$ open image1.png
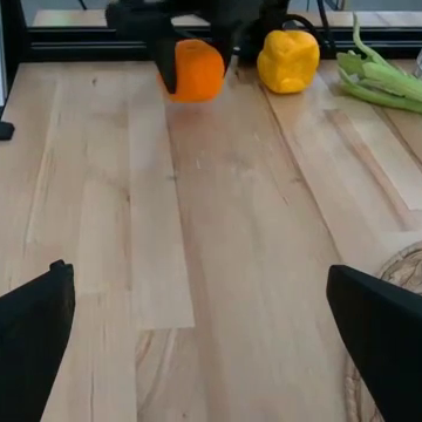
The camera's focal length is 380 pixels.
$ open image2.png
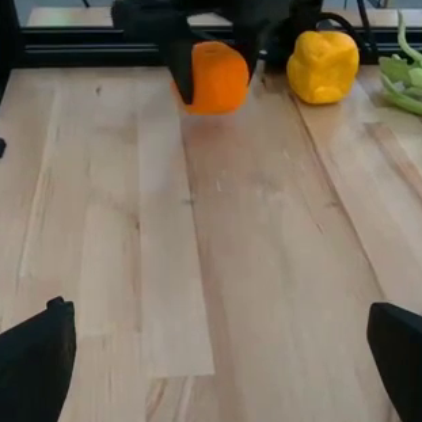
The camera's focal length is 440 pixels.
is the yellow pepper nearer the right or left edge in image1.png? Right
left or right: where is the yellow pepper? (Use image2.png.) Right
